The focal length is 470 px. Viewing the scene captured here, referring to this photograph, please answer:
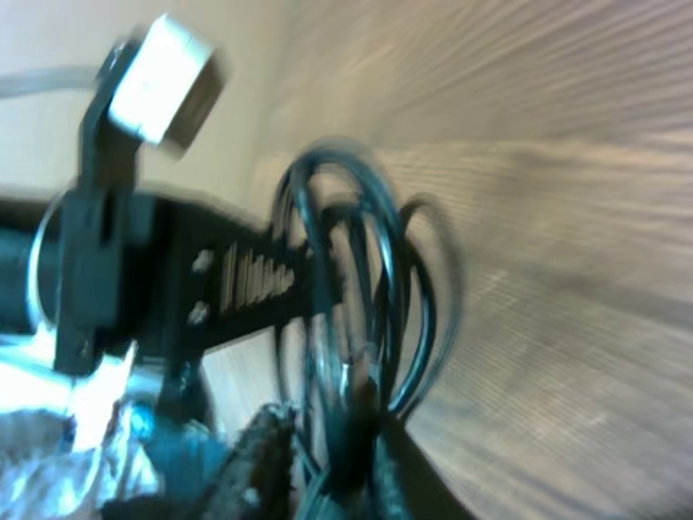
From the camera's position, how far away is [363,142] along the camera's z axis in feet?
1.624

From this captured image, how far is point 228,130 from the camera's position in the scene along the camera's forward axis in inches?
34.65

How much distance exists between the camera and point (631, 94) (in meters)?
0.233

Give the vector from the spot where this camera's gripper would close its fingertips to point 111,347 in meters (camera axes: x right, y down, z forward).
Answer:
(-0.081, -0.003, 0.069)

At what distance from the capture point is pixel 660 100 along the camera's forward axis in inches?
8.64

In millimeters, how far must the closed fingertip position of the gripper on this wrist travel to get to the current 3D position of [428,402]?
233

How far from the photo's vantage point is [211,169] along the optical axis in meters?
0.879

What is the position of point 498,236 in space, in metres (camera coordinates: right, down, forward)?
(0.094, -0.015, 0.291)

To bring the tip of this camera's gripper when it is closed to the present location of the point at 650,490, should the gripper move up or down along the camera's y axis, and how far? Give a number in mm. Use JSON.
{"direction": "down", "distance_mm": 57}

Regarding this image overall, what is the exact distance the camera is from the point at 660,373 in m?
0.194

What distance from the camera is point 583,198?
244mm

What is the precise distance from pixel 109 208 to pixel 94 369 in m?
0.054

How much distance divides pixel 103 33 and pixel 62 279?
2.583 ft

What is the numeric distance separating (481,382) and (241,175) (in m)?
0.727

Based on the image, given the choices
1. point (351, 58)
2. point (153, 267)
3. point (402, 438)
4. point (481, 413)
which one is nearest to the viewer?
point (402, 438)

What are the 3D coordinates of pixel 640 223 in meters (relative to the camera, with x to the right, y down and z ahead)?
(0.134, -0.017, 0.215)

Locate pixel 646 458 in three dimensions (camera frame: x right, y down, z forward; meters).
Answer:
(0.121, 0.080, 0.191)

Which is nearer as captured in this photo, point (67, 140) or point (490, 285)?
point (490, 285)

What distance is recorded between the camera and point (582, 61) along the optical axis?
26.5 centimetres

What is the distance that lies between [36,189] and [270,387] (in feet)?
1.763

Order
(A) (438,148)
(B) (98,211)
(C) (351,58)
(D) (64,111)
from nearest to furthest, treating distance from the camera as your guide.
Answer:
(B) (98,211)
(A) (438,148)
(C) (351,58)
(D) (64,111)

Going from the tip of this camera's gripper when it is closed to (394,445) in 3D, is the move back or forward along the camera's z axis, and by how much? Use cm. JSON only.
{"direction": "back", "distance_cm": 2.1}

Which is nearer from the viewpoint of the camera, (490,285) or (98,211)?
(98,211)

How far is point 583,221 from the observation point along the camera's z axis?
241 mm

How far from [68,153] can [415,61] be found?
24.60 inches

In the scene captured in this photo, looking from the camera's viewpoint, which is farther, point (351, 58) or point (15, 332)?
point (351, 58)

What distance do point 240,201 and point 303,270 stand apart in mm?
741
